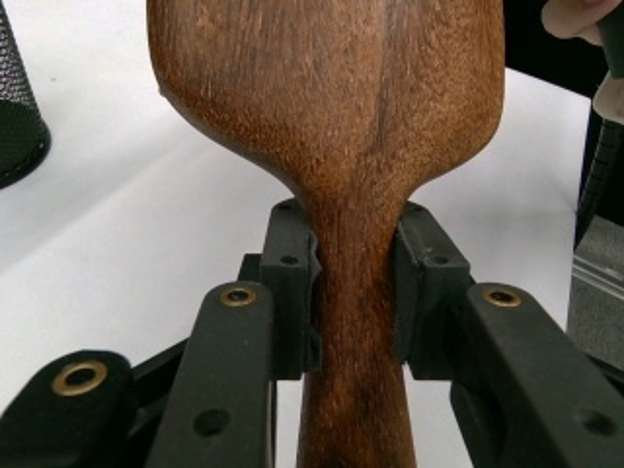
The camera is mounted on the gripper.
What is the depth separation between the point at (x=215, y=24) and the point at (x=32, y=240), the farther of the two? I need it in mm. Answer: 121 millimetres.
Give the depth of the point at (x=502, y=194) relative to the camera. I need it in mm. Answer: 290 millimetres.
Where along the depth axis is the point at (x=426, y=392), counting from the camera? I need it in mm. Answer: 185 millimetres.
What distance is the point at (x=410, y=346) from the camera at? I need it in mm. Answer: 76 millimetres.
